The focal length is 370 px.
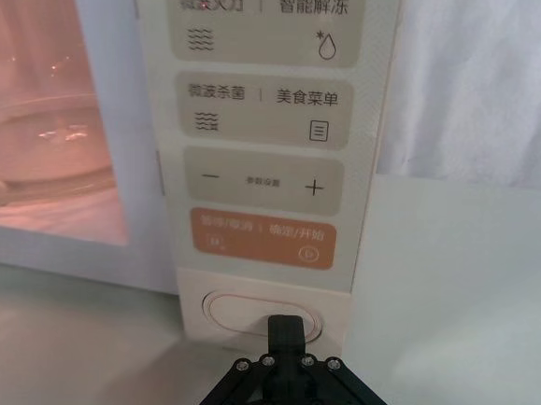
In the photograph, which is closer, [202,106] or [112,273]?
[202,106]

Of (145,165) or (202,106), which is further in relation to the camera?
(145,165)

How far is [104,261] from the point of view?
211 millimetres

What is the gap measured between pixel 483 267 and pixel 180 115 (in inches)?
9.73

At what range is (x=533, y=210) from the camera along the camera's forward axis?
33.6cm

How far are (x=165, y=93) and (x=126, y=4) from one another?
2.8cm

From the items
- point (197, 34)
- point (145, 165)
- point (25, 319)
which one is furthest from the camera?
point (25, 319)

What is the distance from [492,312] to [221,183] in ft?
0.66

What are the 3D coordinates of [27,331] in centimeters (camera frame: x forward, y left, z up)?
(20.8, 14.0, -7.4)

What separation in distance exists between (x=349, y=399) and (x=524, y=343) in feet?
0.50

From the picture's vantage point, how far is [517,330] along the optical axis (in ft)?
0.72

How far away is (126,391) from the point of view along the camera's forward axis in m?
0.18

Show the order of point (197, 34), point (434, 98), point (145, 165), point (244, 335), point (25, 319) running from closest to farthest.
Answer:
point (197, 34) < point (145, 165) < point (244, 335) < point (25, 319) < point (434, 98)

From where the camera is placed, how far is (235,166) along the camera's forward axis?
13.1cm

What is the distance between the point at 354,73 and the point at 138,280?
0.17 meters

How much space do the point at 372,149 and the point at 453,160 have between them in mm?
360

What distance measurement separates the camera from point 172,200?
145mm

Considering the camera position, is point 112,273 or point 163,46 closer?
point 163,46

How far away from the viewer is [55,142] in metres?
0.31

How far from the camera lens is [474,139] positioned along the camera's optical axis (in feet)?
1.36

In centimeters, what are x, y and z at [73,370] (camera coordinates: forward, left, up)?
(19.0, 10.3, -8.8)

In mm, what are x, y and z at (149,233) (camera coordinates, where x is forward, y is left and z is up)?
(179, 59, -15)

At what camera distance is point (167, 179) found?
0.460 ft
